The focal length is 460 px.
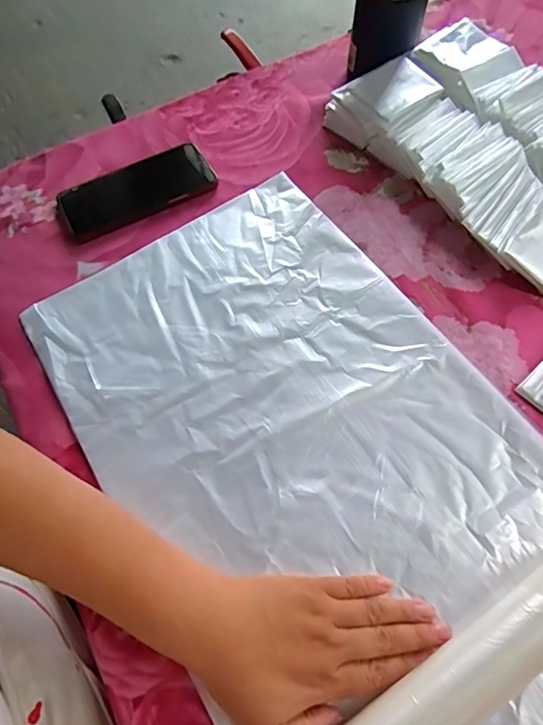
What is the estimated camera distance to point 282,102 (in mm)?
556

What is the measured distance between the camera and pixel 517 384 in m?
0.389

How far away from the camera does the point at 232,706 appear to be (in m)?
0.262

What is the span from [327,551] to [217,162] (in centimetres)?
40.9

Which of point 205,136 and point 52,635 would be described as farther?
point 205,136

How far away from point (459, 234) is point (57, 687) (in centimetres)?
49.4

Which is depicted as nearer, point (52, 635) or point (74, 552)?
point (74, 552)

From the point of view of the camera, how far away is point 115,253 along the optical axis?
0.464m

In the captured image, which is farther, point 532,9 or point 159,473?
point 532,9

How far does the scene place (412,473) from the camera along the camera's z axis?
35.5 centimetres

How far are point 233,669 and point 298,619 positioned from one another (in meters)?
0.047

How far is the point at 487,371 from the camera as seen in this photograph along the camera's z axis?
0.395 m

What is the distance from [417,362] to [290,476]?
144 mm

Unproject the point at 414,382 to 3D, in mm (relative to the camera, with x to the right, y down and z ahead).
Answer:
(117, 16, 385)

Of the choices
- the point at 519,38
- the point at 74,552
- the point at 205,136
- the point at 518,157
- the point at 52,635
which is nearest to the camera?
the point at 74,552

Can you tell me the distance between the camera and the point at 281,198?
488mm

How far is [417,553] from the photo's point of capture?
13.00 inches

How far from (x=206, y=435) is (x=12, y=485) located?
0.474 ft

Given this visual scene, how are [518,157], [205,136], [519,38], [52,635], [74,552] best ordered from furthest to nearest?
[519,38] > [205,136] > [518,157] > [52,635] > [74,552]

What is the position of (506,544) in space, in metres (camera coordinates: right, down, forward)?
(0.165, 0.128, 0.332)

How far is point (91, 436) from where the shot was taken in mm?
375

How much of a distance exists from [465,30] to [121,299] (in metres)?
0.479

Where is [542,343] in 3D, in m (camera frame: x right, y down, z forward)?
(0.231, -0.016, 0.405)
